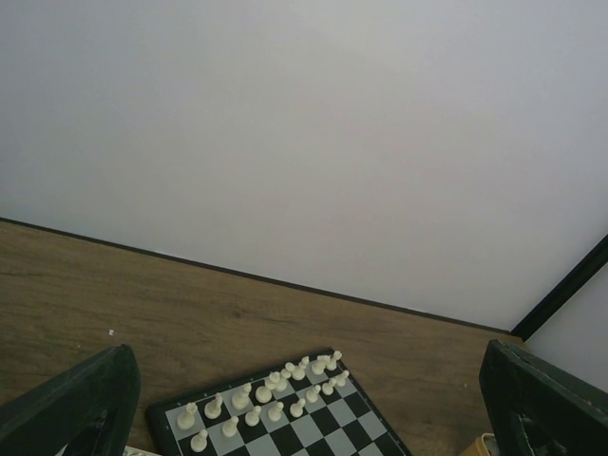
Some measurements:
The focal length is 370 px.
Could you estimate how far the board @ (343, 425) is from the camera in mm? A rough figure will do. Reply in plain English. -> It's about 466 mm away.
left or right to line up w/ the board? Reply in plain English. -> Right.
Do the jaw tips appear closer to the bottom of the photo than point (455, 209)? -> Yes.
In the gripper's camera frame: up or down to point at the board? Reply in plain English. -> Down, in the camera frame.
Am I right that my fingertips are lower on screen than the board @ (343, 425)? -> No.
